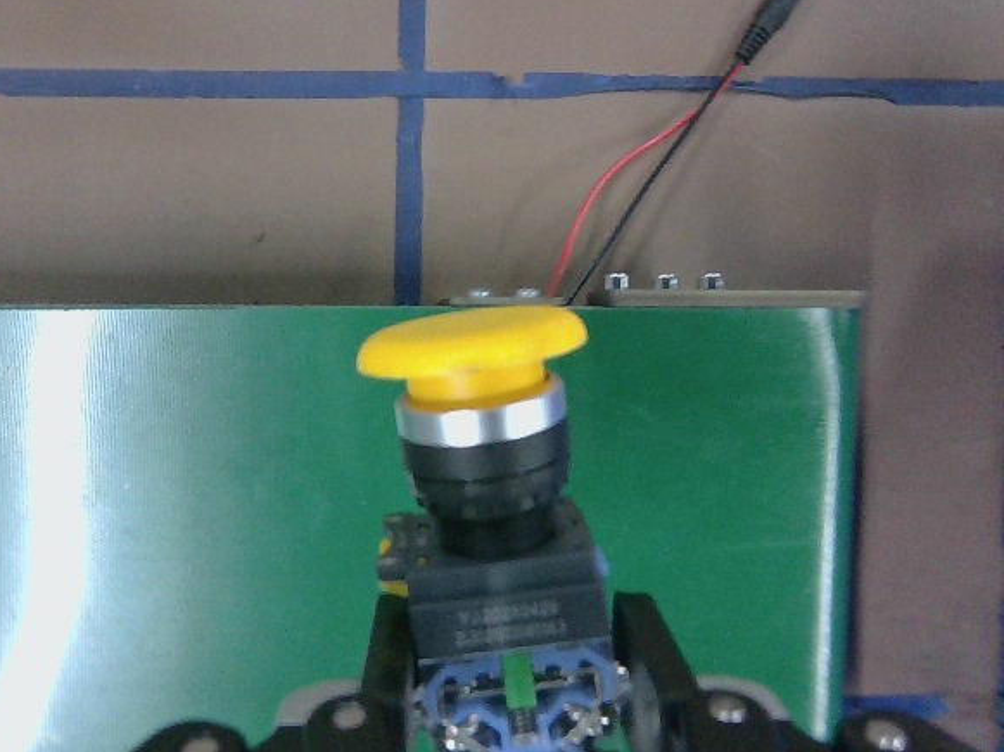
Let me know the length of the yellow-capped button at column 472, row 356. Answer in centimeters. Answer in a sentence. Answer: The actual length of the yellow-capped button at column 472, row 356 is close to 4.1 centimeters.
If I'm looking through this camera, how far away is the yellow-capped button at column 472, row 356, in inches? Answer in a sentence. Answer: The yellow-capped button at column 472, row 356 sits 5.5 inches from the camera.
